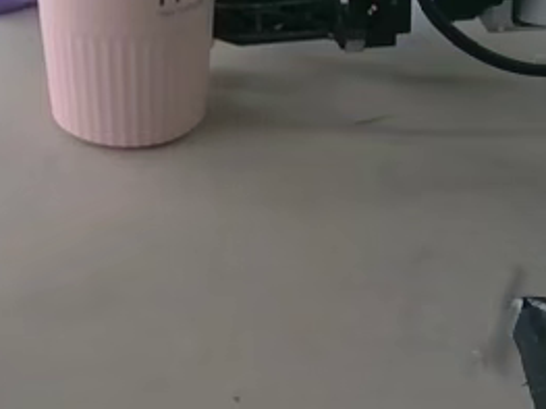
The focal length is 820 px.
Q: Please report the distance between the lens and the spot at [457, 351]. Answer in meters. Use a full sentence.
A: The spot at [457, 351] lies at roughly 0.294 metres from the camera.
Q: Quick check: how far is the spot at [378, 306] from the spot at [320, 239]? Answer in meters. Use a full sentence.
A: distance from the spot at [378, 306] to the spot at [320, 239] is roughly 0.044 metres
Q: The spot at [79, 94] is it farther from camera than the spot at [378, 306]?
A: Yep
